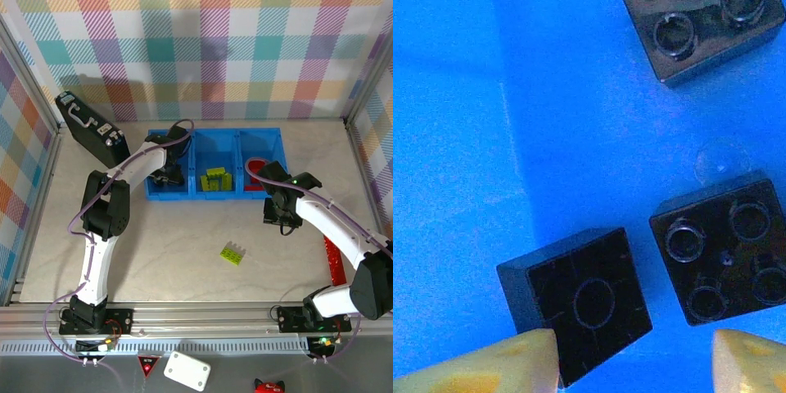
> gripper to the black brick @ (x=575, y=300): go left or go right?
Left.
